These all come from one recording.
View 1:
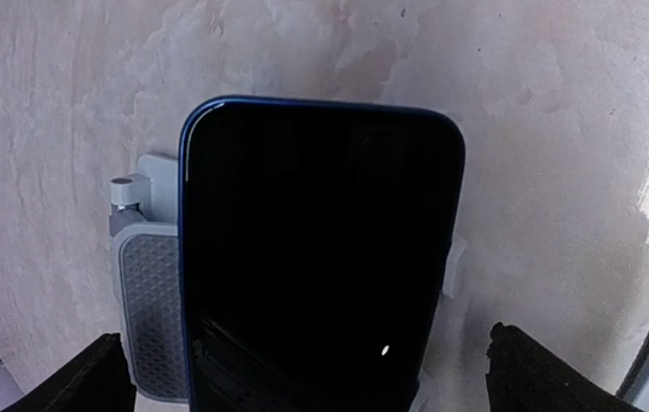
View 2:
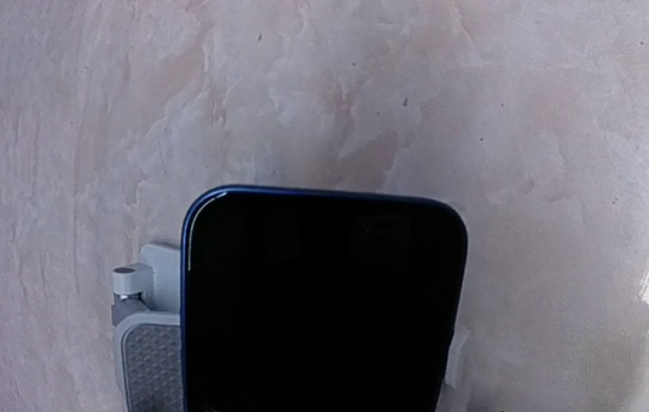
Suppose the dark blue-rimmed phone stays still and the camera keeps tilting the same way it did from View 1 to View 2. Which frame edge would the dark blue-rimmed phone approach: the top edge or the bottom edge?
the bottom edge
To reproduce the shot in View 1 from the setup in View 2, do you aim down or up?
down
